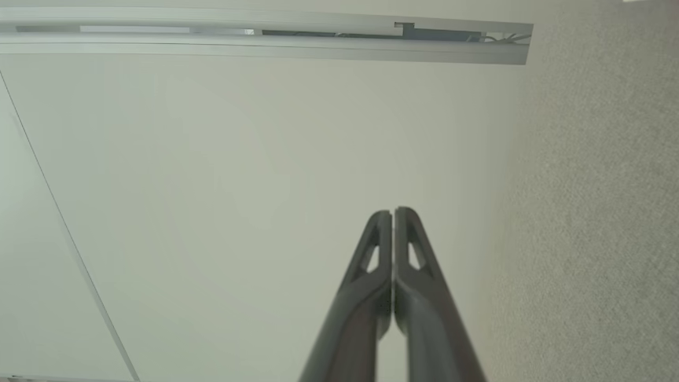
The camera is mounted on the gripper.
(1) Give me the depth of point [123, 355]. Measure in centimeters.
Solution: 117.2
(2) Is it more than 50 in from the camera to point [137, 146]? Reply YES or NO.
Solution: NO
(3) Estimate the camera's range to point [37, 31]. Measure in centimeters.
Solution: 73.3
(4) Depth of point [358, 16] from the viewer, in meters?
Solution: 0.660
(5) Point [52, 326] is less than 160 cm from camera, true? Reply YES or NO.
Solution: YES
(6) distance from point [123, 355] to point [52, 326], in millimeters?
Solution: 197
